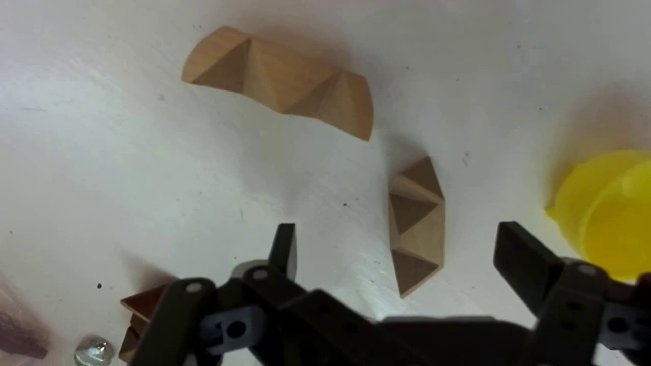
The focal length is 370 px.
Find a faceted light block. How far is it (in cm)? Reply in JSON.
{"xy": [421, 228], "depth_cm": 15.8}
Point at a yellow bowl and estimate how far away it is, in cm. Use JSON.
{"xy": [608, 213], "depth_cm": 18.4}
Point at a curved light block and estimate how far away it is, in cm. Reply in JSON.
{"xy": [284, 76], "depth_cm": 13.5}
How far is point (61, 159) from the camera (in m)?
0.162
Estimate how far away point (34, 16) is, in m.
0.142
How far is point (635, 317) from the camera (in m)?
0.111
